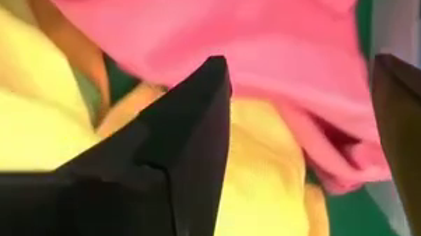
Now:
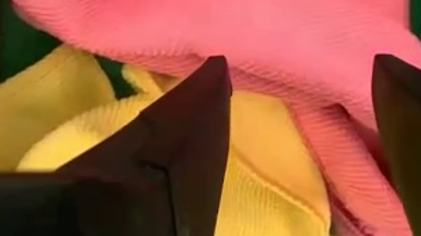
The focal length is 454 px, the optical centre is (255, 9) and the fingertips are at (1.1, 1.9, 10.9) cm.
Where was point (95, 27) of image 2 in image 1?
[159, 71]
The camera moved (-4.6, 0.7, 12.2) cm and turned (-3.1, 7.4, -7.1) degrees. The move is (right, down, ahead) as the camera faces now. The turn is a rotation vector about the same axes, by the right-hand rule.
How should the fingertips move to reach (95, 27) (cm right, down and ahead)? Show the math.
Match in image 1: (159, 71)
Lens distortion: small
Without the rotation = (159, 71) rotated by (3.1, -7.4, 7.1) degrees = (91, 32)
Disparity in y = 32 - 27 = 5 px, too small to triangulate
Depth ≈ 13.2 cm
Right of the camera = (x - centre x) * depth / focal length = (95 - 255) * 13.2 / 454 = -4.7 cm
Down from the camera = (y - centre y) * depth / focal length = (27 - 9) * 13.2 / 454 = 0.5 cm
From the fingertips = (right, down, depth) - fingertips = (-4.7, 0.5, 13.2) - (1.1, 1.9, 10.9) = (-5.8, -1.4, 2.3) cm
Between the fingers? no
